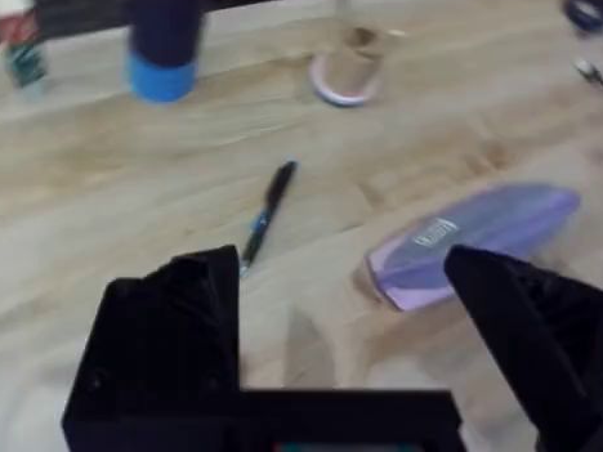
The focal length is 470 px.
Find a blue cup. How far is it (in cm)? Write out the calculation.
Position in the image: (165, 47)
Edges: (129, 41), (197, 46)
Span in pixels = sqrt((197 - 129)**2 + (46 - 41)**2) = 68 px
Actual span ~ 6.6 cm
Depth = focal length * actual span / span in pixels = 470 * 6.6 / 68 = 45.6 cm
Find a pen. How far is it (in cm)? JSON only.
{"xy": [266, 216], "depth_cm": 49.1}
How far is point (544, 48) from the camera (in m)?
0.670
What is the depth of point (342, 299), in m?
0.480
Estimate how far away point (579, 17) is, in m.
0.696
